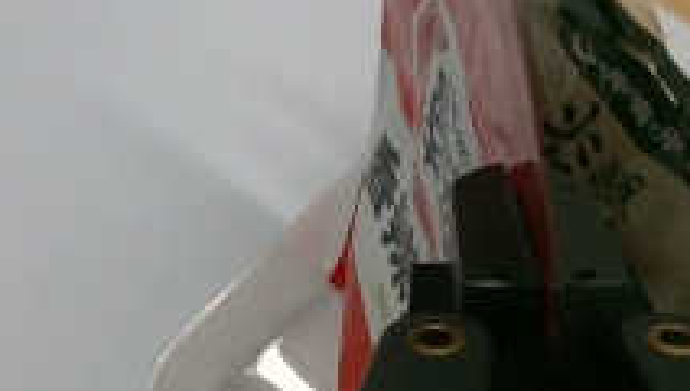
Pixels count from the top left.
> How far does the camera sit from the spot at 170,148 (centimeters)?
35.3 cm
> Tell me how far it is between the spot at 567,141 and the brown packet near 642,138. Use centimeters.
2.2 cm
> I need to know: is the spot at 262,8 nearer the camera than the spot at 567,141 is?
no
